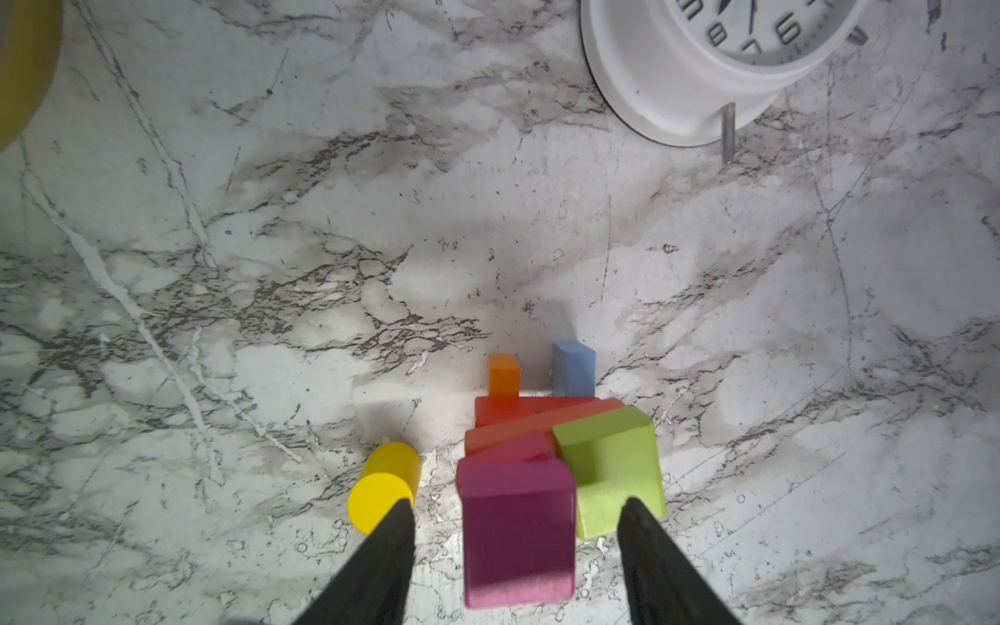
<question>If a depth map placed the yellow cylinder at 390,474 at the distance where the magenta-pink cube at 519,498 really is, would the mapped distance for the yellow cylinder at 390,474 be too low or too high?</question>
<answer>too low</answer>
<question>In image terms, which way, left or right, should the gripper shift to go from the yellow cylinder at 390,474 over to the small blue painted wooden cube at 574,359?</question>
<answer>right</answer>
<question>If the wrist camera rolled 180 degrees about its lens axis, on which side of the yellow cylinder at 390,474 would the green cube at 609,452 appear, right or left?</question>
<answer>left</answer>
